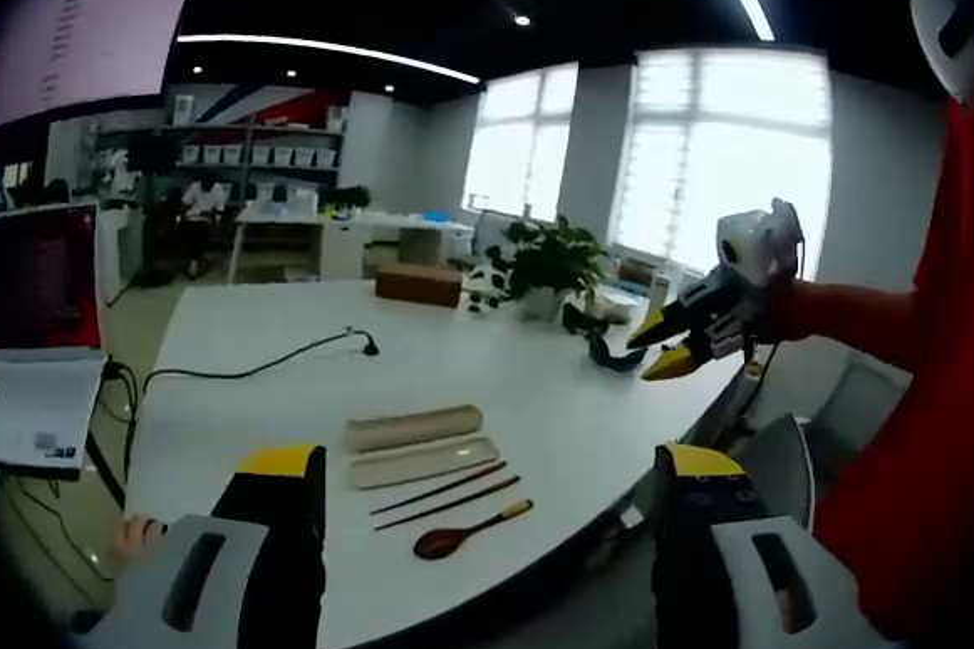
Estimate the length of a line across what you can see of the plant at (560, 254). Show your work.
True size ≈ 39.9 cm
Edge pixels: (492, 260), (604, 251)
Size in pixels = sqrt((604 - 492)^2 + (260 - 251)^2) = 112 px
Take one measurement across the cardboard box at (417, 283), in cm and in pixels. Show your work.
True size ≈ 30.2 cm
Edge pixels: (376, 277), (460, 290)
Size in pixels = sqrt((460 - 376)^2 + (290 - 277)^2) = 85 px
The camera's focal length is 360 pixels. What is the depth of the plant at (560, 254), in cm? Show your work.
Distance = focal length * true size / size in pixels = 360 * 39.9 / 112 = 128.2 cm
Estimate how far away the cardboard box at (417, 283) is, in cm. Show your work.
Distance = focal length * true size / size in pixels = 360 * 30.2 / 85 = 127.9 cm
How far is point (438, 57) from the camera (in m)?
4.330
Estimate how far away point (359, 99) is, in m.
5.260
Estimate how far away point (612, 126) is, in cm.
298.1
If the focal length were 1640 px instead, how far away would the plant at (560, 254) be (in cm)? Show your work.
Distance = focal length * true size / size in pixels = 1640 * 39.9 / 112 = 584.2 cm
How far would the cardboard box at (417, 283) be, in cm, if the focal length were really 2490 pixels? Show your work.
Distance = focal length * true size / size in pixels = 2490 * 30.2 / 85 = 884.7 cm
